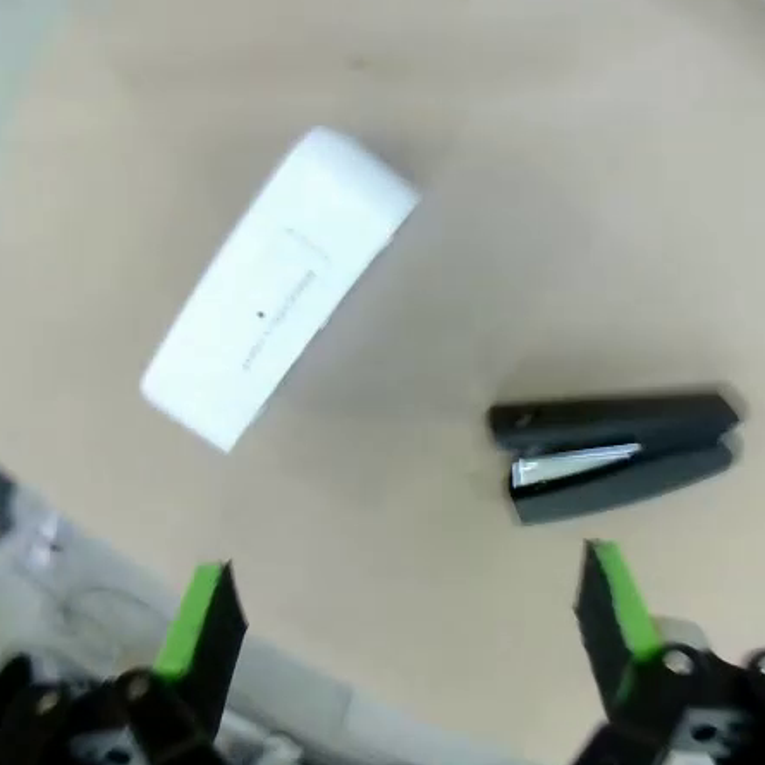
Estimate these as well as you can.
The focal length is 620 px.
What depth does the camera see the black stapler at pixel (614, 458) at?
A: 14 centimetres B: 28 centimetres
B
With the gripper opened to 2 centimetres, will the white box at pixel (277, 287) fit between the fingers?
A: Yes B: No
B
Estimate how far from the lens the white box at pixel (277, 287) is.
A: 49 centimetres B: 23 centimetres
B
